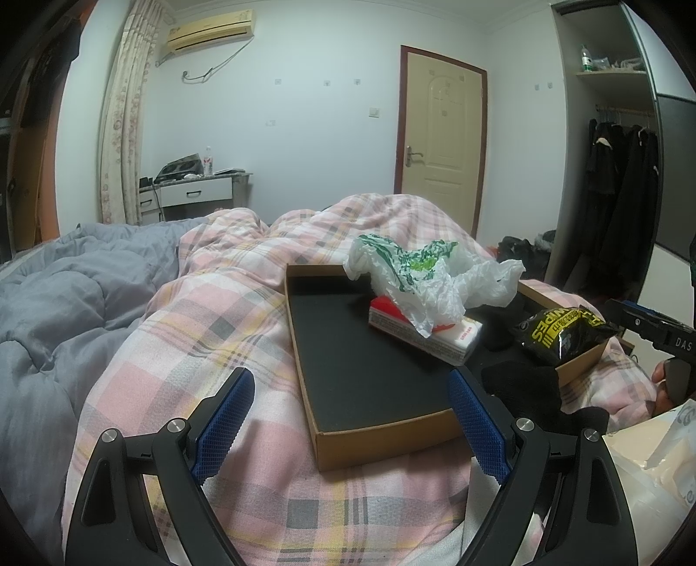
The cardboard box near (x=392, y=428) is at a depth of 10.8 centimetres.
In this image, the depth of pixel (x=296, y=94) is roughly 165.3 centimetres.
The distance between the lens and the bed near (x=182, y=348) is 13.1 centimetres.
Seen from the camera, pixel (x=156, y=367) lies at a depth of 11.3 centimetres.
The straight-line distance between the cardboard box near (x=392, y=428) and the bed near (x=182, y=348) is 12.2 centimetres.
